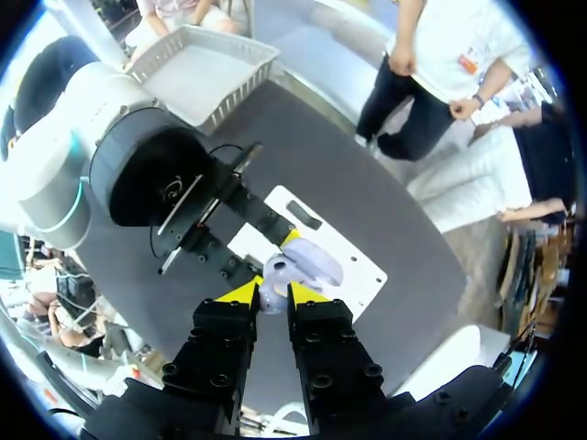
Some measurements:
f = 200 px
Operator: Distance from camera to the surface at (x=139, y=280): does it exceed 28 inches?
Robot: no
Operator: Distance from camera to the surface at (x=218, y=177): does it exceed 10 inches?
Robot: no
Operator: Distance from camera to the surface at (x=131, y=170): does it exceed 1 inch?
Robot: yes
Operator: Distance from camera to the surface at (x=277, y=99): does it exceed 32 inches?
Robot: no
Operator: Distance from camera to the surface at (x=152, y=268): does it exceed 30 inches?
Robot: no
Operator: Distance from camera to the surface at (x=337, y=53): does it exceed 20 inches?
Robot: yes
